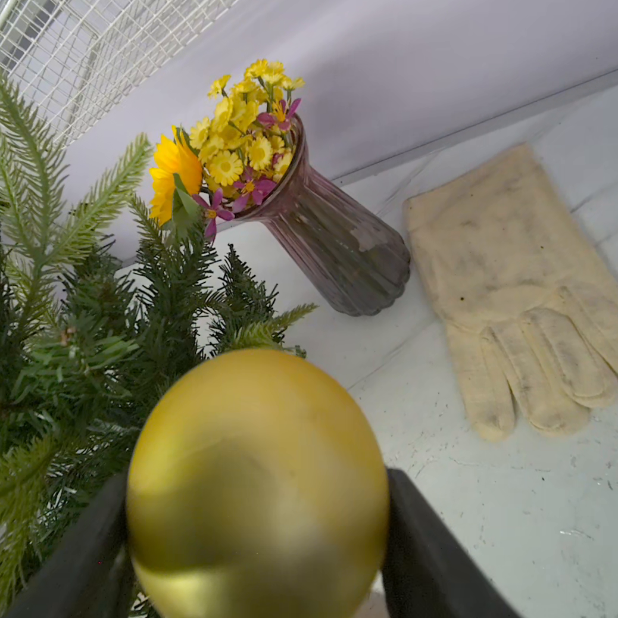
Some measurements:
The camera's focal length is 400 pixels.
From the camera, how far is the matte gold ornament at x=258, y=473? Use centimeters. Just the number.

8

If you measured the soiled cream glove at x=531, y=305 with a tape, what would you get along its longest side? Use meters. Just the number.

0.24

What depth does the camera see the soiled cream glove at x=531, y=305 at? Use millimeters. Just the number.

337

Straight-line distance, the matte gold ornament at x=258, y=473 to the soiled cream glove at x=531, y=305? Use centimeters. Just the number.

35

